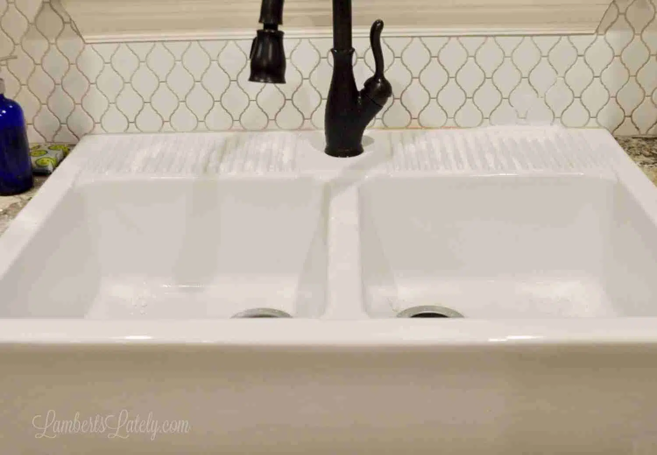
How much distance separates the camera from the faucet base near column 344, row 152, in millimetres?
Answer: About 1773 millimetres.
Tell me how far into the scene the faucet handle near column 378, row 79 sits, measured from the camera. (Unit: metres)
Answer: About 1.711 metres.
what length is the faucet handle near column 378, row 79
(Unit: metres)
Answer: About 0.130 metres.
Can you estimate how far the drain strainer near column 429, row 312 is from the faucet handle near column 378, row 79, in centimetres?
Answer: About 36.2 centimetres.
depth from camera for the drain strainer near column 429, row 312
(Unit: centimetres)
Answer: About 171.1 centimetres.
